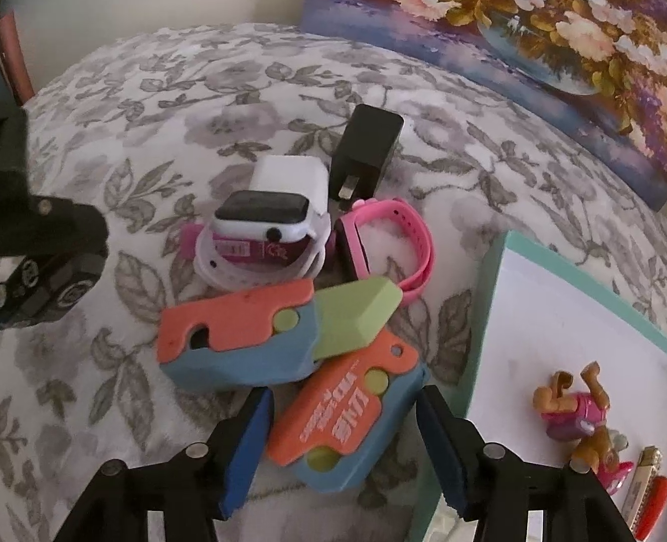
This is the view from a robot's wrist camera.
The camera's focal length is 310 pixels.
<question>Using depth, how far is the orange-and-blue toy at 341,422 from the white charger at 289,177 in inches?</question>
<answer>4.7 inches</answer>
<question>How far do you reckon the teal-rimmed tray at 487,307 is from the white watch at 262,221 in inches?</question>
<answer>4.1 inches</answer>
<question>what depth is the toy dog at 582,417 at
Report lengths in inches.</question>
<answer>4.0 inches</answer>
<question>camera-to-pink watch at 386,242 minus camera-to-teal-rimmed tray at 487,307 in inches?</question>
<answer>1.7 inches</answer>
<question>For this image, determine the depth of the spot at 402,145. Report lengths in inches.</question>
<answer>8.5 inches</answer>
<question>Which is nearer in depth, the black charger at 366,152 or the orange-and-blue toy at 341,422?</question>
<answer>the orange-and-blue toy</answer>
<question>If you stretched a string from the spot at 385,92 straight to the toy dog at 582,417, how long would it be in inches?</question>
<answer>11.7 inches</answer>
